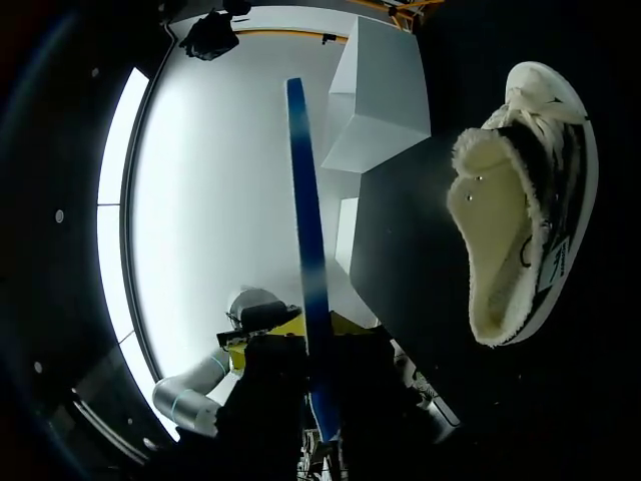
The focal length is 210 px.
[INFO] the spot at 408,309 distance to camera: 0.343m.
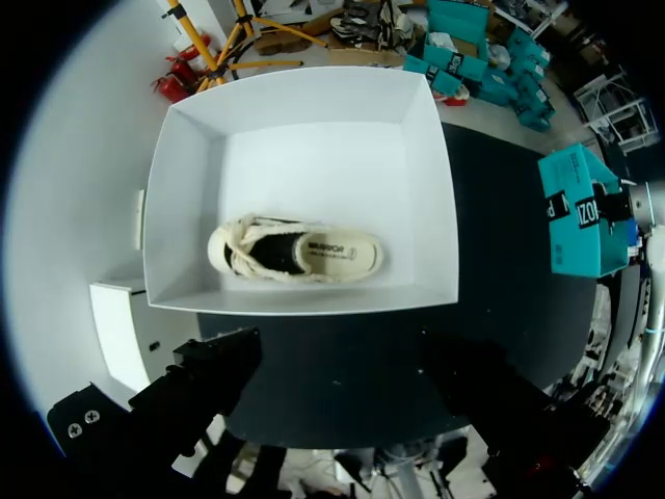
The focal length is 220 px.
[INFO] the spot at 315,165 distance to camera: 0.339m.
